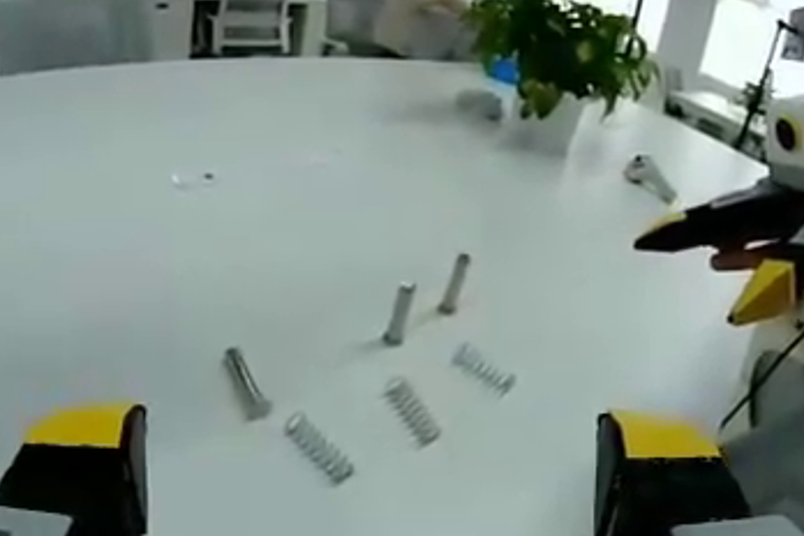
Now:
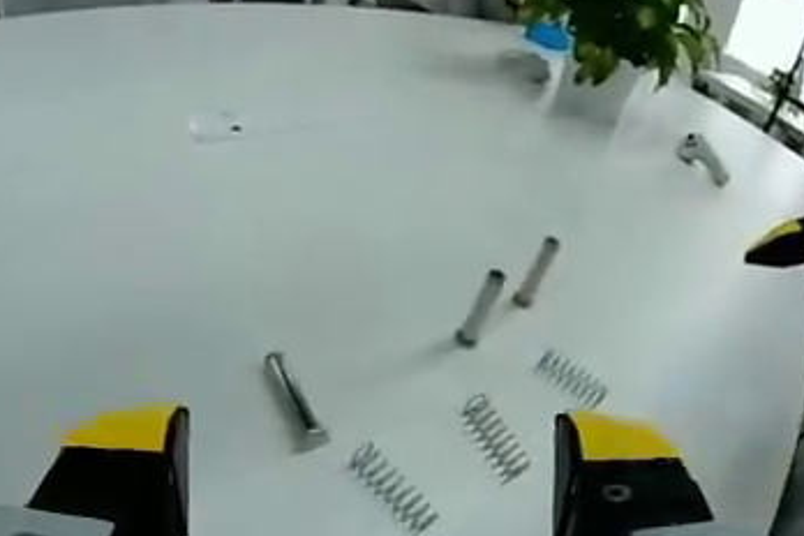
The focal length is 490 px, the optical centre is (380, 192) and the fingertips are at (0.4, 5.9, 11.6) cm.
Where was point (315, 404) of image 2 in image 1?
[262, 387]
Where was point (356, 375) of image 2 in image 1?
[299, 363]
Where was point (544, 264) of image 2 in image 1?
[460, 277]
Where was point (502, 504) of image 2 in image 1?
[415, 463]
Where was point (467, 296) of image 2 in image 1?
[398, 306]
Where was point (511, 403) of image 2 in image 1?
[429, 387]
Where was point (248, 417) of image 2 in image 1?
[207, 400]
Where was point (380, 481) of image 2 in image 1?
[307, 443]
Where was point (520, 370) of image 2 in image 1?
[439, 362]
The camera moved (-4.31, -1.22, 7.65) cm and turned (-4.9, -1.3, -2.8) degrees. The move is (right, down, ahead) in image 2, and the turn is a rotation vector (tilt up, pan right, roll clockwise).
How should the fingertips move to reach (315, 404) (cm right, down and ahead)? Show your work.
Same point in image 1: (262, 387)
Lens distortion: large, but it mostly cancels out here
With the camera's turn undone = (262, 387) rotated by (4.9, 1.3, 2.8) degrees = (269, 334)
Shift in y = 334 - 404 = -70 px
Pixels from centre = 334 - 192 = 142 px
Depth = (focal length · move down - pixels from centre · move ahead) / shift = (490 · (-1.22) - 142 · 7.65) / (-70) = (-597.8 - 1086.3) / (-70) = -1684.1 / (-70) = 24.1 cm
Right of the camera ≈ -3.5 cm
Down from the camera ≈ 11.3 cm
Offset = (right, down, depth) - fingertips = (-3.5, 11.3, 24.1) - (0.4, 5.9, 11.6) = (-3.9, 5.4, 12.5) cm
Between the fingers? no
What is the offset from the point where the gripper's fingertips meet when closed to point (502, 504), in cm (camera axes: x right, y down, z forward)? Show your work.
Same point in image 1: (415, 463)
Lens distortion: too large to triangulate
Estimated depth ≈ 20.9 cm
Right of the camera ≈ 6.3 cm
Down from the camera ≈ 16.1 cm
Offset = (right, down, depth) - fingertips = (6.3, 16.1, 20.9) - (0.4, 5.9, 11.6) = (5.9, 10.2, 9.3) cm
Between the fingers? no
